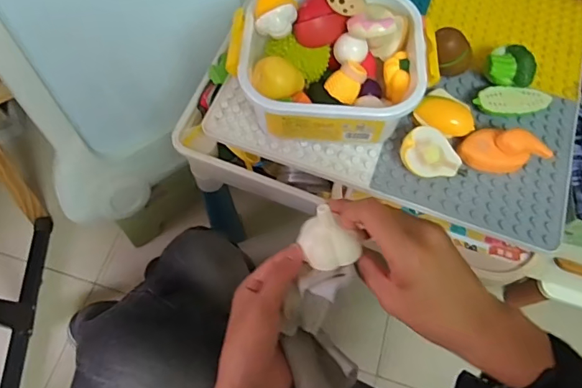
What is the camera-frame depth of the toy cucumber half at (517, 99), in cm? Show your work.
Edges: (473, 99), (551, 102)
Real size across the view ≈ 9.6 cm
Size in pixels = √((551 − 473)² + (102 − 99)²) = 78 px
Focal length ≈ 460 px
Depth = focal length × real size / size in pixels = 460 × 9.6 / 78 = 56.6 cm
